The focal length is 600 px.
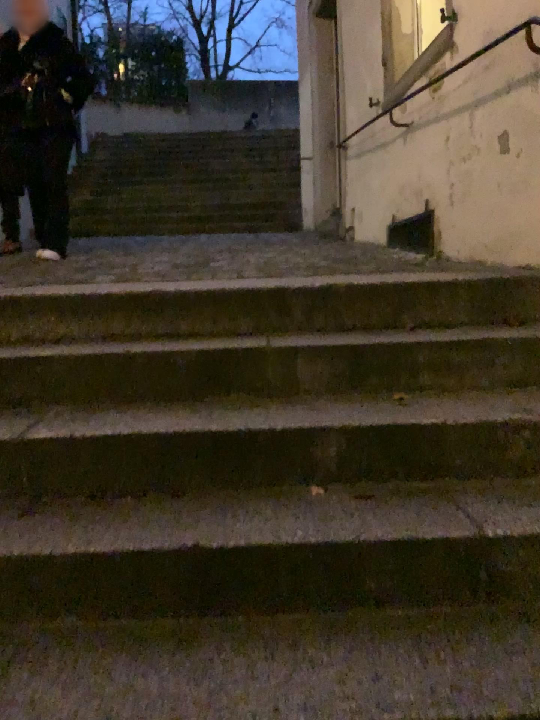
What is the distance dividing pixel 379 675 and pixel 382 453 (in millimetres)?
577

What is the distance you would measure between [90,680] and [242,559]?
350 mm

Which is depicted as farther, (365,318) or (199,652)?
(365,318)

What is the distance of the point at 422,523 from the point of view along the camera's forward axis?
130 centimetres

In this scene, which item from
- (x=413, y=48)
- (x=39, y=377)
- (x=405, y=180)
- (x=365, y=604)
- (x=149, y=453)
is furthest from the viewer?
(x=413, y=48)

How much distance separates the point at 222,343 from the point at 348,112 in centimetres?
348

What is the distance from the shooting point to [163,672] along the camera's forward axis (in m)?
1.06

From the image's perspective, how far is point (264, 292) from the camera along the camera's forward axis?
2113 mm

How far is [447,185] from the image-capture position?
118 inches

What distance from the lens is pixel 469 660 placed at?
1.06 m

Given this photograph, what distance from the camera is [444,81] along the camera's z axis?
9.85 feet

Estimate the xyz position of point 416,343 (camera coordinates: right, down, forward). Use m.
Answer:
(0.46, -0.03, 1.88)

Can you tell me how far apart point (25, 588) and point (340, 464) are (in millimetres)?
765

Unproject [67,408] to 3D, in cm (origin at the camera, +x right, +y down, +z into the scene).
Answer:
(-58, 16, 175)

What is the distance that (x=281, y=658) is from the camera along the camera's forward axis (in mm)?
1090

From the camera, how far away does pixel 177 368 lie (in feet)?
5.91

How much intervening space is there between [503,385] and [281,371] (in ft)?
2.12

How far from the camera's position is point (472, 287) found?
2084 millimetres

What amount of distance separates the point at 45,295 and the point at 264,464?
1120 mm

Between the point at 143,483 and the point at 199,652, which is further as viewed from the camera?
the point at 143,483

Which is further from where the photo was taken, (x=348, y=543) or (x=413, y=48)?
(x=413, y=48)

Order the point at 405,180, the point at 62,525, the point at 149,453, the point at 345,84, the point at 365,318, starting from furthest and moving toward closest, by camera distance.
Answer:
the point at 345,84 > the point at 405,180 > the point at 365,318 > the point at 149,453 > the point at 62,525

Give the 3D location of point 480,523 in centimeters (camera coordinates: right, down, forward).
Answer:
(45, 37, 129)
